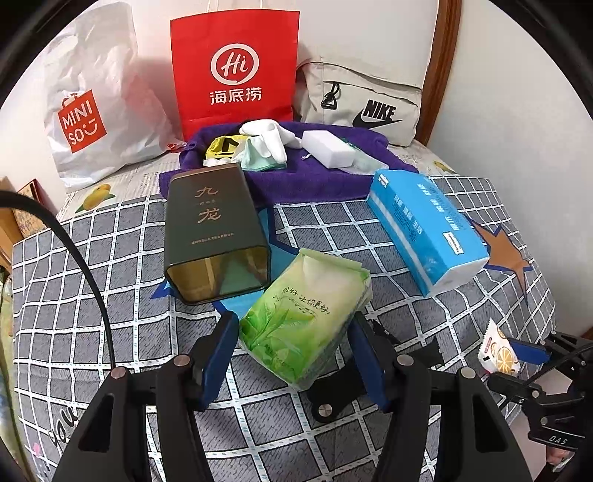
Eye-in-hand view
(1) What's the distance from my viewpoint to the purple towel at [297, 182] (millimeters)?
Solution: 256 mm
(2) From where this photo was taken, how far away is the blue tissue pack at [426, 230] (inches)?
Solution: 7.6 in
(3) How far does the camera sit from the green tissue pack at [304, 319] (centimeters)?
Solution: 10.9 cm
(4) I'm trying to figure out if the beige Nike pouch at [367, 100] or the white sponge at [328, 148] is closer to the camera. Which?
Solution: The white sponge
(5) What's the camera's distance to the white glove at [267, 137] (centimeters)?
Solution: 26.6 cm
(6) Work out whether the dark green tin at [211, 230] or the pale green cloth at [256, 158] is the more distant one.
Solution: The pale green cloth
